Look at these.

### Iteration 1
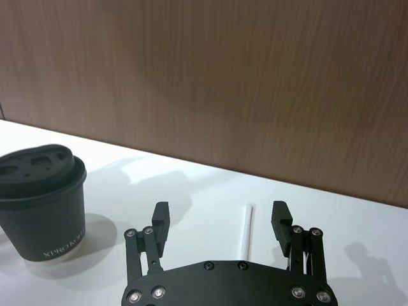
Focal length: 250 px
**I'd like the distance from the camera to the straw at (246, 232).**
Roughly 32.1cm.

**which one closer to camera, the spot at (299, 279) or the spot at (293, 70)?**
Going with the spot at (299, 279).


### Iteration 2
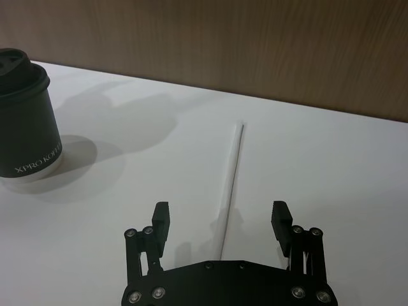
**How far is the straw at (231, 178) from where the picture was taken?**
Its depth is about 26.5cm.

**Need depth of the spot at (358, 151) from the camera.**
The camera is 31.1cm from the spot at (358, 151).

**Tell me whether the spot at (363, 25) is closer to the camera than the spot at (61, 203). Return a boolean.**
false


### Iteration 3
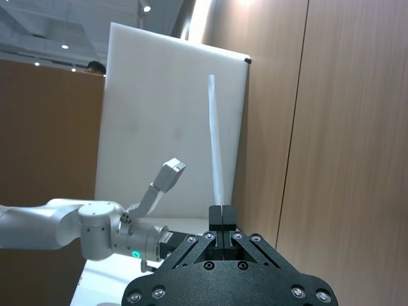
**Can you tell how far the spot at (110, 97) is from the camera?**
82.3cm or so.

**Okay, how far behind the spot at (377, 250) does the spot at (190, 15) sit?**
Looks like 184.3cm.

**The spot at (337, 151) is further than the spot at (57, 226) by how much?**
Around 16.2cm deeper.

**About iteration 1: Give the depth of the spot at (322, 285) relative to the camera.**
10.4cm or so.

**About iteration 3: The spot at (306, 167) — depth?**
It's roughly 61.6cm from the lens.

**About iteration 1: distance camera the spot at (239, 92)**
Looks like 39.2cm.

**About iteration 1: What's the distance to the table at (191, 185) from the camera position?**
That's 40.6cm.

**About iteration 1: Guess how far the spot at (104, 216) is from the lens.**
About 32.7cm from the camera.

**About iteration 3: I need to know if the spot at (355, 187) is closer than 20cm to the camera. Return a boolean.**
false

